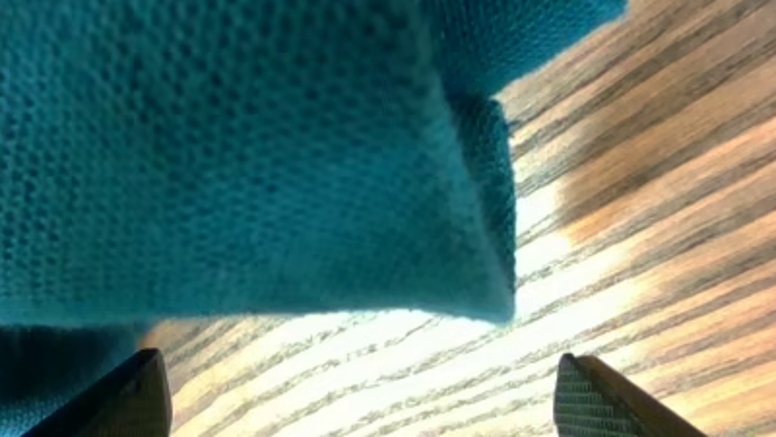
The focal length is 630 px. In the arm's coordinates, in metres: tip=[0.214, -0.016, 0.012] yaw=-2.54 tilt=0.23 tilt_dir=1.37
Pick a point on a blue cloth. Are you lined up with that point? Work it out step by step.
Blue cloth: at (152, 26)
Going straight down, the gripper lands at: (398, 268)
Error right in the picture ≈ -0.019 m
Error up in the picture ≈ 0.059 m
Picture right, in the arm's axes = (cos(yaw), sin(yaw)) = (cos(-2.54), sin(-2.54)) = (-0.824, -0.566)
Picture up, in the arm's axes = (-sin(yaw), cos(yaw)) = (0.566, -0.824)
Move = error right * picture right + error up * picture up = -0.019 * (-0.824, -0.566) + 0.059 * (0.566, -0.824) = (0.049, -0.038) m
Target = tip + move = (0.214, -0.016) + (0.049, -0.038) = (0.263, -0.054) m
Distance to move = sqrt(0.049^2 + (-0.038)^2) = 0.062 m
Lined up (within 0.02 m)? 0.062 >= 0.02, so no
